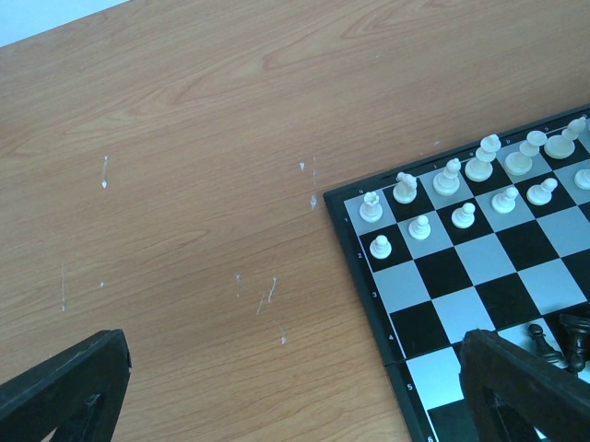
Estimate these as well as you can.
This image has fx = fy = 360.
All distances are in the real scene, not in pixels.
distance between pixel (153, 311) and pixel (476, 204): 0.276 m.
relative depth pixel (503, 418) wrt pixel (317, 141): -0.264 m.
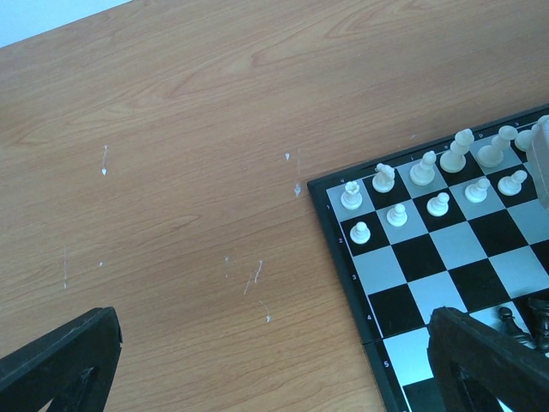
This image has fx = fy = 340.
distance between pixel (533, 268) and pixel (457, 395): 0.218 m.
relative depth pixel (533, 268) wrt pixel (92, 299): -0.072 m.
